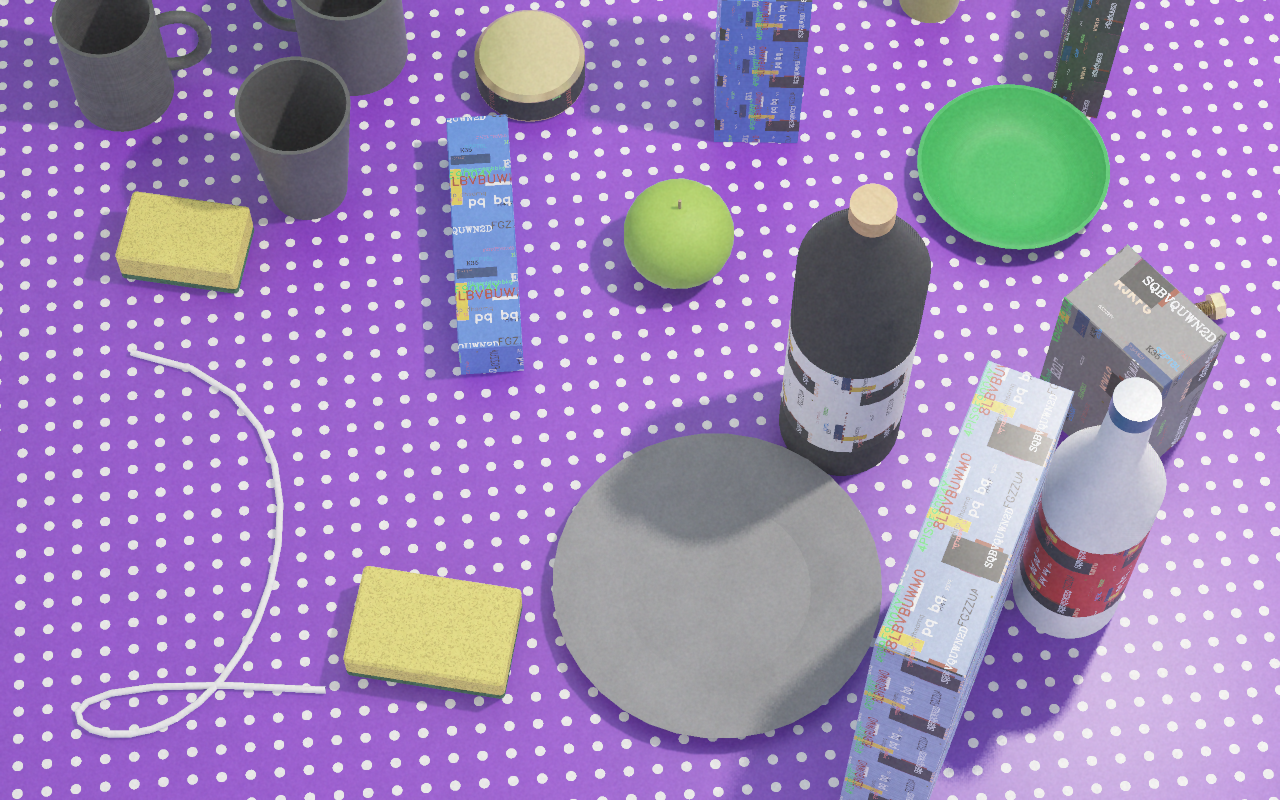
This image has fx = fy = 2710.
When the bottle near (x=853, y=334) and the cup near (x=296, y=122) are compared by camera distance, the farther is the cup.
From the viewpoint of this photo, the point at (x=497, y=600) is 1.9m away.
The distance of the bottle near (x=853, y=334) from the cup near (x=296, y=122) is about 0.5m.
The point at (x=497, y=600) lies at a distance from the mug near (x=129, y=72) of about 0.5m.
